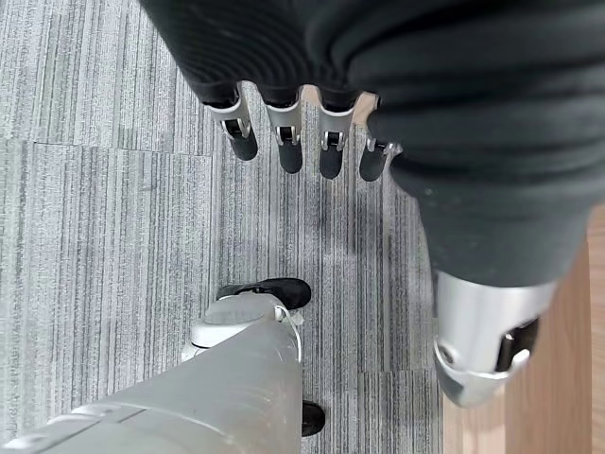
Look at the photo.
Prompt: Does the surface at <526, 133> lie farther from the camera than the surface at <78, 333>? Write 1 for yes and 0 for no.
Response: 0

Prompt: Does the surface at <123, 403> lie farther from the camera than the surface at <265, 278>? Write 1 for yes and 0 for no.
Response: 0

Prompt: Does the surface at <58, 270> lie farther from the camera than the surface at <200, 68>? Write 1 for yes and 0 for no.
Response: 1

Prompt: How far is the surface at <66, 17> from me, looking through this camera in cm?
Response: about 57.1 cm

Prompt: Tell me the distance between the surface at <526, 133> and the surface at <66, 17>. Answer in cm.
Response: about 84.3 cm

